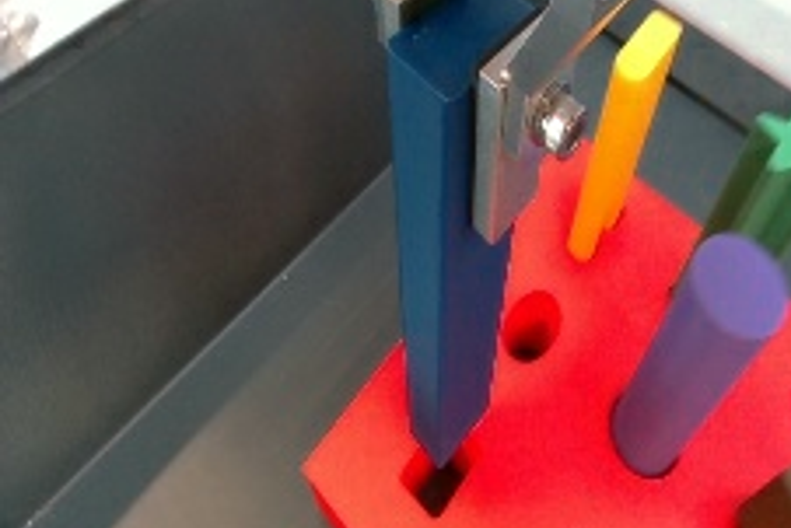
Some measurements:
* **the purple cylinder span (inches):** 4.0
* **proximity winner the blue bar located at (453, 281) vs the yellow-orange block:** blue bar
